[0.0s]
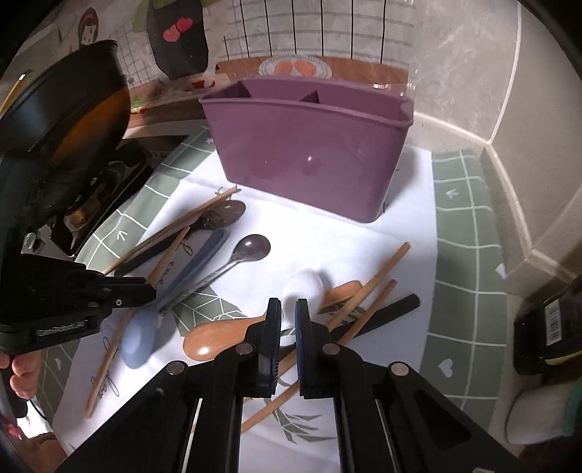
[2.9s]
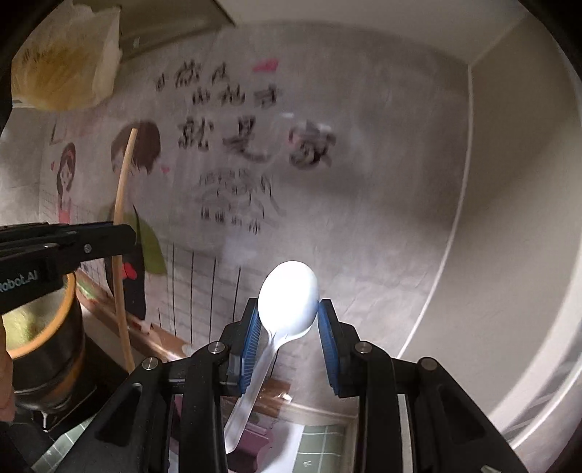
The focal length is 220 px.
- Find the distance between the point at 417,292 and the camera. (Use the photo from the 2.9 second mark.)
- Around 0.261 meters
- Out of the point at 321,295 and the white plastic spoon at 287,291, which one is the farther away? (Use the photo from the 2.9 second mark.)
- The point at 321,295
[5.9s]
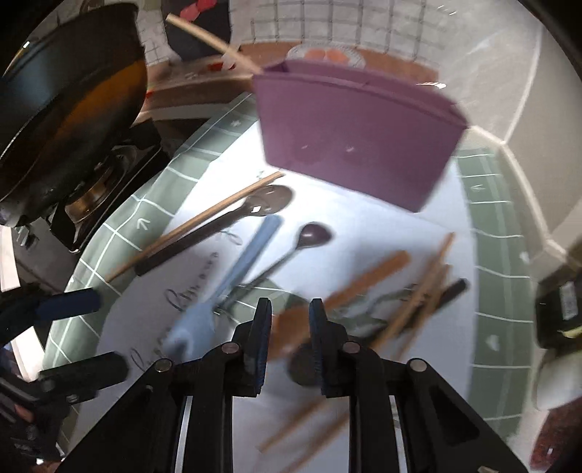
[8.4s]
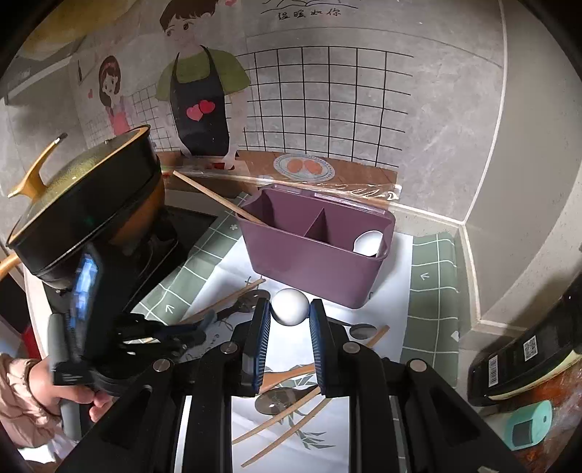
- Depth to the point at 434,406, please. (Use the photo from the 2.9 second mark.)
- Around 0.045 meters
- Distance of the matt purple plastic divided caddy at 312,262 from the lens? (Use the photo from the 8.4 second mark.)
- Around 0.261 meters
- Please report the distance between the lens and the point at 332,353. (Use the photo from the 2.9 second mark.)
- Around 0.081 meters
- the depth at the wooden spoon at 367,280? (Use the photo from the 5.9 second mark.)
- Around 0.161 meters
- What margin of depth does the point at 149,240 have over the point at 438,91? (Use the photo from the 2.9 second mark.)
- Around 0.147 meters
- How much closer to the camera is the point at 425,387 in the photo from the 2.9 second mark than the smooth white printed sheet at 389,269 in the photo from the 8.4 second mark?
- 0.277 meters
